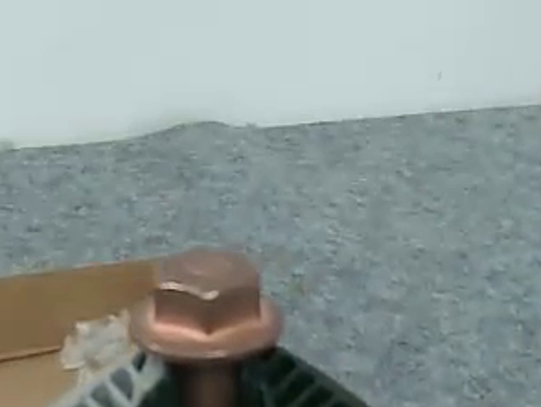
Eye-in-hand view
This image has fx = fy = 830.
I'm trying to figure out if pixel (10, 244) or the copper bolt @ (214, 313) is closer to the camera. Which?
When pixel (10, 244) and the copper bolt @ (214, 313) are compared by distance to the camera, the closer is the copper bolt @ (214, 313).

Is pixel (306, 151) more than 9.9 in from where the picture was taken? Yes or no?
yes

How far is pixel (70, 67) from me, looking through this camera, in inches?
The distance from the camera to pixel (70, 67) is 18 in.

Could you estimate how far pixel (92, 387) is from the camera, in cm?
Pixel (92, 387) sits 11 cm from the camera.

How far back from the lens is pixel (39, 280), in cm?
From the lens, pixel (39, 280) is about 30 cm away.

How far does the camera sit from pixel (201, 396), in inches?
Pixel (201, 396) sits 5 in from the camera.

